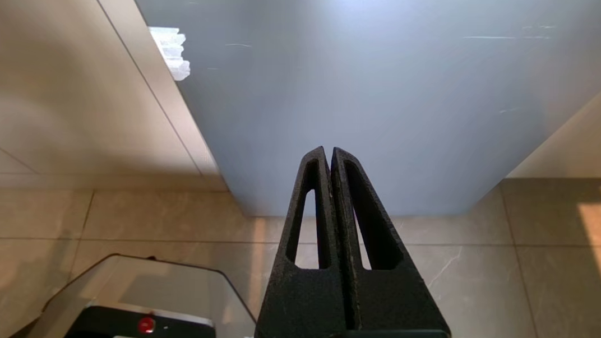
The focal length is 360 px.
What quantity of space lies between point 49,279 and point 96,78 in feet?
2.497

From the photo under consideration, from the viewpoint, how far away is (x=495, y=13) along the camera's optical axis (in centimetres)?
40.3

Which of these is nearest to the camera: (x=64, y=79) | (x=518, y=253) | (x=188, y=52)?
(x=188, y=52)

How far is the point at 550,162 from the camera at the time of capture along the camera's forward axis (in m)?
0.898

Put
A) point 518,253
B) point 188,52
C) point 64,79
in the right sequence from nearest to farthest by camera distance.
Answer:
point 188,52 < point 64,79 < point 518,253

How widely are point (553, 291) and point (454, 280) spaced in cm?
25.7

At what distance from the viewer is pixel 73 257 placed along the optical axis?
3.577 feet

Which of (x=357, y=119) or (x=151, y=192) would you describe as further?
(x=151, y=192)

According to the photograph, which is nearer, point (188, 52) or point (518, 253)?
point (188, 52)

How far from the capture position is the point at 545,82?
507 mm

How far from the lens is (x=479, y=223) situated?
1040 mm

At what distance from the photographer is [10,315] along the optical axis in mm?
1031

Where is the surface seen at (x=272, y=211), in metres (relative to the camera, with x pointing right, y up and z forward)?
(-0.078, -0.118, 1.010)

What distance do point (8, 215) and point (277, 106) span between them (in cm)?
111.4

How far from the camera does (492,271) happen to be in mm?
987

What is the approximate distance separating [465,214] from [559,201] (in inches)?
11.23

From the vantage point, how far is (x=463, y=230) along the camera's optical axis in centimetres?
103.4

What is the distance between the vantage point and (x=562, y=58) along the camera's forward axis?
1.522ft

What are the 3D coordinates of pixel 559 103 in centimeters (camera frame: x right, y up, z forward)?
(39.3, 9.9, 54.9)

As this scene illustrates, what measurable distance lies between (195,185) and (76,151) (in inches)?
12.73

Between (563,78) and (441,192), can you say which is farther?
(441,192)

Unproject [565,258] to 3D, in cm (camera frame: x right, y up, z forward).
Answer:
(73.1, -24.6, 99.2)

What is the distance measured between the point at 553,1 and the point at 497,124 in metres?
0.241
